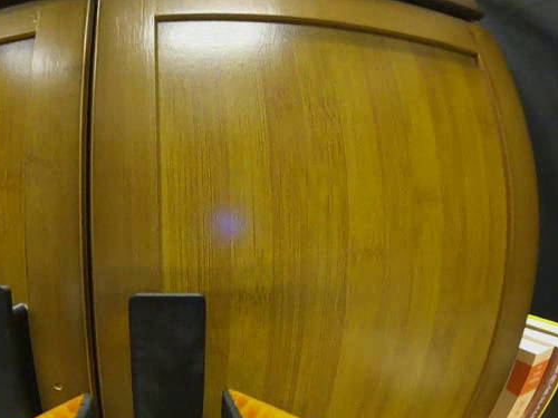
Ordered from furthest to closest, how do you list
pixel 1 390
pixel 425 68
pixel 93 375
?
pixel 425 68 → pixel 93 375 → pixel 1 390

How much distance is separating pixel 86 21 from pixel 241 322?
20.7cm

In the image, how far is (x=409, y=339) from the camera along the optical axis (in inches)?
7.54

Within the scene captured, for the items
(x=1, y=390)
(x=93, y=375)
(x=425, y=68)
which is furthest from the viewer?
(x=425, y=68)

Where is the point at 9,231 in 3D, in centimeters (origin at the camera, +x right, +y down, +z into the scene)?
(-13.6, 1.2, 14.5)

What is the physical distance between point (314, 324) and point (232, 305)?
0.04 metres

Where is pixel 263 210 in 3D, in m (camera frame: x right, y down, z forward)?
(-0.007, 0.001, 0.174)

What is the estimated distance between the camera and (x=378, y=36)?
193 mm

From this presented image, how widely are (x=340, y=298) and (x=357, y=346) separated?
35mm

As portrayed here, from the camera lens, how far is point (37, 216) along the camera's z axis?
149 mm

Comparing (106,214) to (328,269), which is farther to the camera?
(328,269)

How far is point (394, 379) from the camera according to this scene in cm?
19.1

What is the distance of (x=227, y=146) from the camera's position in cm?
17.2

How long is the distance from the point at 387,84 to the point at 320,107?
0.05 meters

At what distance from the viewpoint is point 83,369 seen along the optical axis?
15.1cm

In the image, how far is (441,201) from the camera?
0.20m

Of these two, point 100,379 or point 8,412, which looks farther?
point 100,379

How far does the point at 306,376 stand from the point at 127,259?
0.397 ft

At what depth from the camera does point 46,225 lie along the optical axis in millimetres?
150

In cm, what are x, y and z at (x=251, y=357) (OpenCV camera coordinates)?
(-1.0, 8.6, 17.2)

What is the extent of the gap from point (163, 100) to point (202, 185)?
53 mm

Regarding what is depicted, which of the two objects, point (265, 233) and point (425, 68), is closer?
point (265, 233)

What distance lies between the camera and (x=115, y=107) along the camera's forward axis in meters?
0.16
